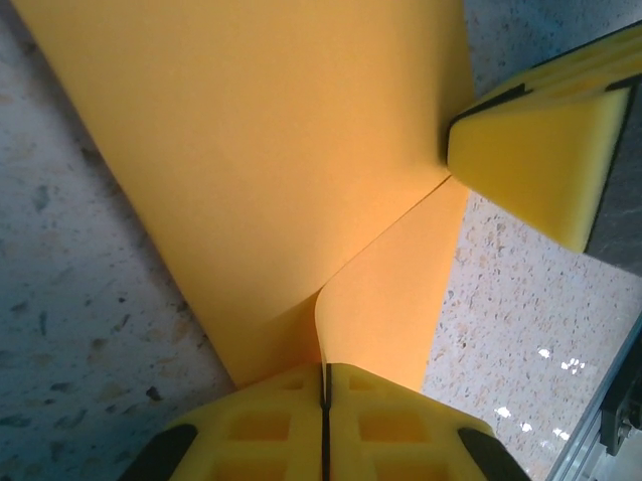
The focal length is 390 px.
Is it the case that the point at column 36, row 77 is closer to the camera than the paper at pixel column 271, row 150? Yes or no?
yes
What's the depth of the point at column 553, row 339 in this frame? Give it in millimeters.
203 millimeters
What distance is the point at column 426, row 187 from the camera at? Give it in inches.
4.3 inches
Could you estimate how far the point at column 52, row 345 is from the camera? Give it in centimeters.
6.0 centimeters
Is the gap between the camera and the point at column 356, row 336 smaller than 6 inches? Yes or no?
yes
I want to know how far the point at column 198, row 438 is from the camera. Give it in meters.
0.060 meters
